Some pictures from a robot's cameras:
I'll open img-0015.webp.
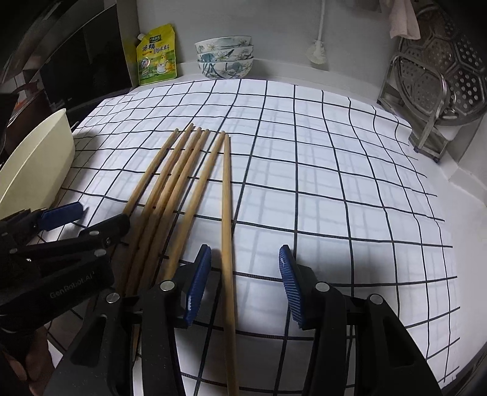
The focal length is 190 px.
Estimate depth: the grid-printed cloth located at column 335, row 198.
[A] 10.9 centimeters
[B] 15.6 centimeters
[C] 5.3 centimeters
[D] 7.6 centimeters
[B]

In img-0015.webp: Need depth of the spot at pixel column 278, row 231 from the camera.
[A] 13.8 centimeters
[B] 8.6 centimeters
[A]

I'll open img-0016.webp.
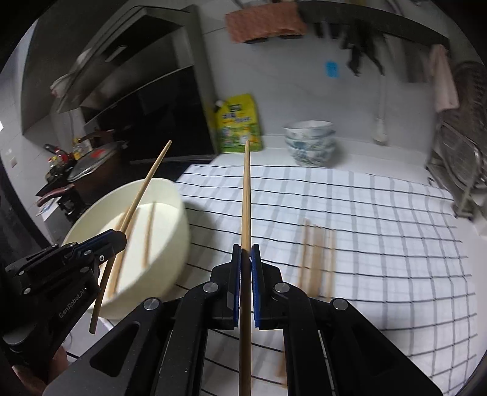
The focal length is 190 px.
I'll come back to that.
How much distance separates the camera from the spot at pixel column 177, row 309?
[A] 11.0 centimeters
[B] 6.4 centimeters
[B]

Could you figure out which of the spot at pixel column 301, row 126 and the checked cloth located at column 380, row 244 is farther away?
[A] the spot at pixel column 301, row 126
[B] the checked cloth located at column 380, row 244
[A]

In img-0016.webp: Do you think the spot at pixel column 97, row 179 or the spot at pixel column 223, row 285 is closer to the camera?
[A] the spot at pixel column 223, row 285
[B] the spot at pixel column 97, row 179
[A]

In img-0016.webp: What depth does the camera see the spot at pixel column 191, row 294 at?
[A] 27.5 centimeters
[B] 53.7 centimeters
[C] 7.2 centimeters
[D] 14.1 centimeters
[C]

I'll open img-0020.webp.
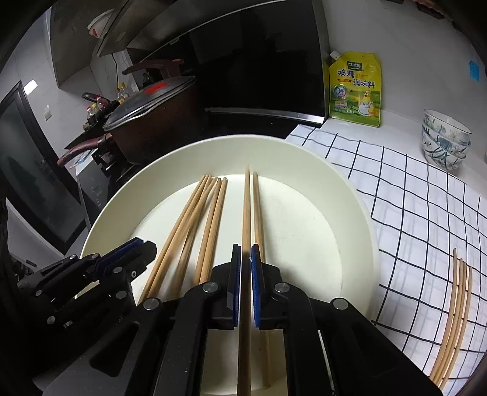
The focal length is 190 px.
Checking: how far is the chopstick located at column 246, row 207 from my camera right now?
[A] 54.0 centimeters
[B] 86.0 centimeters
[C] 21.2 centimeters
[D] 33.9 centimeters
[C]

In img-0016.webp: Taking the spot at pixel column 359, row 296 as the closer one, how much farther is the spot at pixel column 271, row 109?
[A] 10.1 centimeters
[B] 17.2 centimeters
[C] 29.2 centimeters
[C]

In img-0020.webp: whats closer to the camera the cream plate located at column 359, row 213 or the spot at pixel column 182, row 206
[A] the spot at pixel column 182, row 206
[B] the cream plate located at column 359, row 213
[B]

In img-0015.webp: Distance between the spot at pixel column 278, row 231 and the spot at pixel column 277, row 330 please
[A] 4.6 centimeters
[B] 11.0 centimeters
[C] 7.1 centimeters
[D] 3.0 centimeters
[C]

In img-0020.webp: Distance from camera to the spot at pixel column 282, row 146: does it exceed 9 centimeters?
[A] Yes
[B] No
[A]

